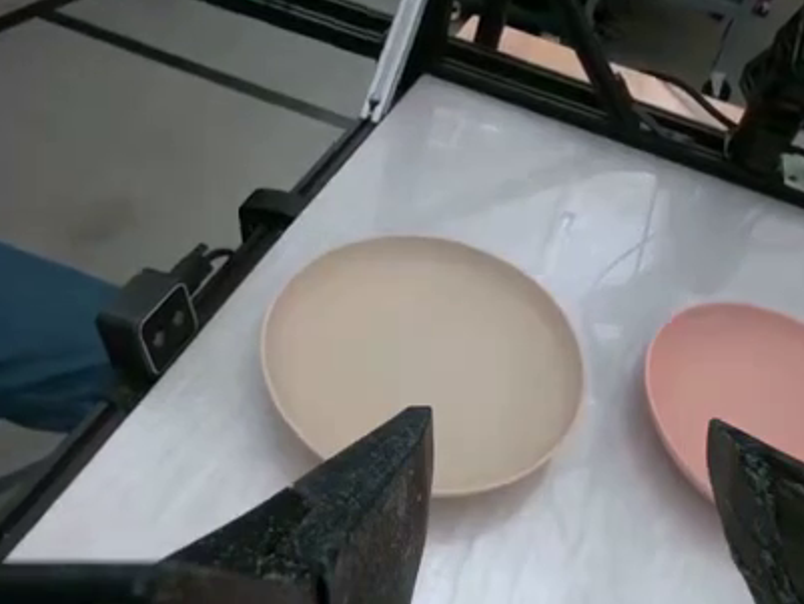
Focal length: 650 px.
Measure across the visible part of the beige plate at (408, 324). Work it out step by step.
Physical size: about 19.2 cm
Opposite edges: (270, 309), (578, 412)
Size in pixels = sqrt((578 - 270)^2 + (412 - 309)^2) = 325 px
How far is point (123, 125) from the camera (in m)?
1.737
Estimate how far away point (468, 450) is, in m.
0.375
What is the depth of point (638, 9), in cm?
303.0
